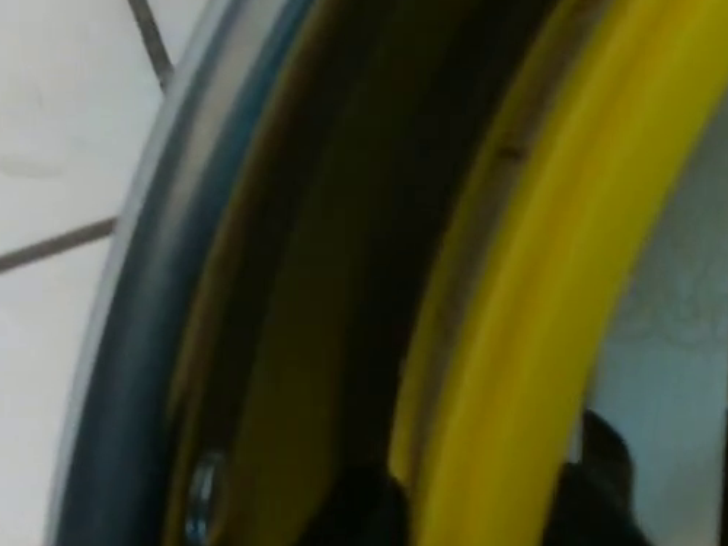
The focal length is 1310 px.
Is the surface at 93,18 out past 0.08 meters from the camera? Return a boolean. true
So how far is the surface at 389,18 from the surface at 125,111? Measure in m. Just the number. 0.07
What depth does the camera see the surface at 389,18 at? Measure in m. Just the number. 0.10
Could you work out the distance between the surface at 93,18 and the surface at 540,457? Measure in m. Just the number. 0.10
How much more remote from the camera is the surface at 127,120 than the surface at 495,389? Measure in m. Just the number. 0.08
Which sits closer to the camera, the surface at 125,111 or the surface at 540,457, in this frame? surface at 540,457
